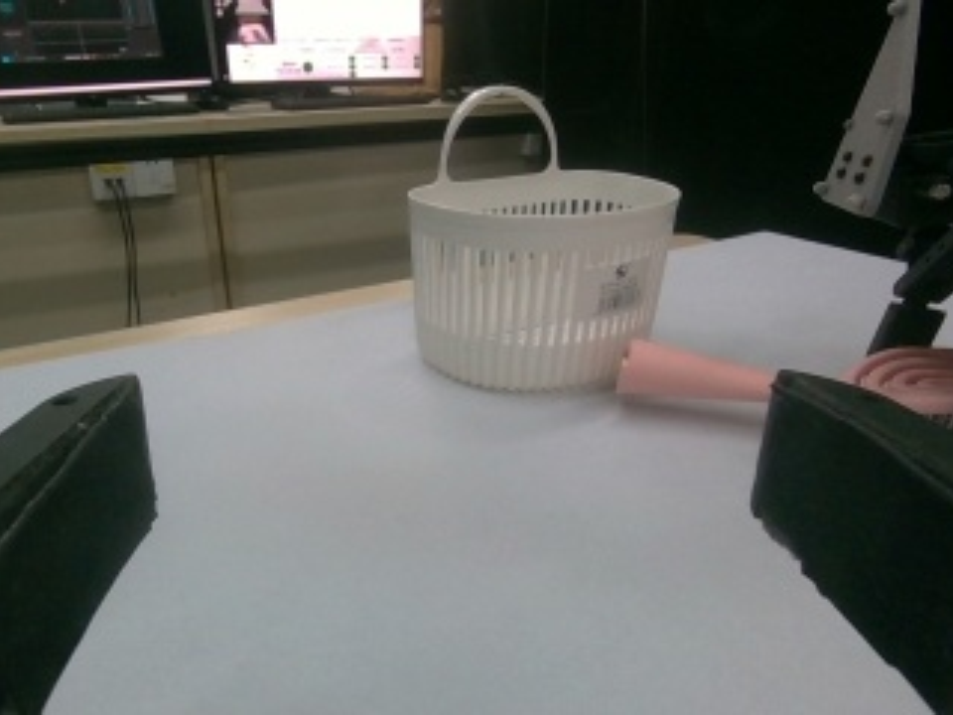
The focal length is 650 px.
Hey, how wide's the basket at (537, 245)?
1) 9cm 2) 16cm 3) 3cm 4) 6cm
2) 16cm

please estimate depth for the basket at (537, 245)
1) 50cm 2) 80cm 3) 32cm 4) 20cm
3) 32cm

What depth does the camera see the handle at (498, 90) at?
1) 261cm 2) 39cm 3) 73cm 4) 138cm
2) 39cm

